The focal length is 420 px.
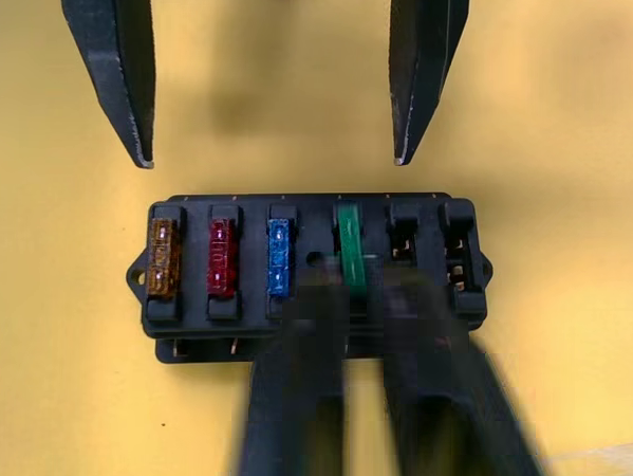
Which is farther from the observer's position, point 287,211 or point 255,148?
point 255,148

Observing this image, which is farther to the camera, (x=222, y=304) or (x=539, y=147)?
(x=539, y=147)

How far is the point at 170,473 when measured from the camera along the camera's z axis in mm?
117

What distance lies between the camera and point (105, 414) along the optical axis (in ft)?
0.395

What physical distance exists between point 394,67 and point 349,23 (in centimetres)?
4.8

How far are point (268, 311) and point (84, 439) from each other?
70 mm

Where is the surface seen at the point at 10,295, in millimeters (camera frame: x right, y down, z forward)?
(-95, 18, 127)

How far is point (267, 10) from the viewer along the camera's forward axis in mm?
155

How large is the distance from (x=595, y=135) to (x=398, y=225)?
95 mm

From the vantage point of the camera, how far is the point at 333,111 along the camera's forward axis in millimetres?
146

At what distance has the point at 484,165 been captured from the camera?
0.468ft

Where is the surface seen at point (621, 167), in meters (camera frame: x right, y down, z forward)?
(0.108, -0.025, 0.145)

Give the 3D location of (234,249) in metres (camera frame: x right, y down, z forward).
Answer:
(-0.021, 0.003, 0.105)

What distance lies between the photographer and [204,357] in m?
0.117

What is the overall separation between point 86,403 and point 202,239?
0.062m

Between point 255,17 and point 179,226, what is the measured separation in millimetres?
94

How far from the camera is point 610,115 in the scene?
0.150 meters

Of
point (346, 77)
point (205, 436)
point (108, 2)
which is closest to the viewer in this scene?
point (108, 2)

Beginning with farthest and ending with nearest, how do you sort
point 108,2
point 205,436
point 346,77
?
1. point 346,77
2. point 205,436
3. point 108,2

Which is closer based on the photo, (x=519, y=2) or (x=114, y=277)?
(x=114, y=277)

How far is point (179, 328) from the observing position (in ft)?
0.337

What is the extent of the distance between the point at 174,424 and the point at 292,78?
11.9 cm

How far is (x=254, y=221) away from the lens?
11.0cm
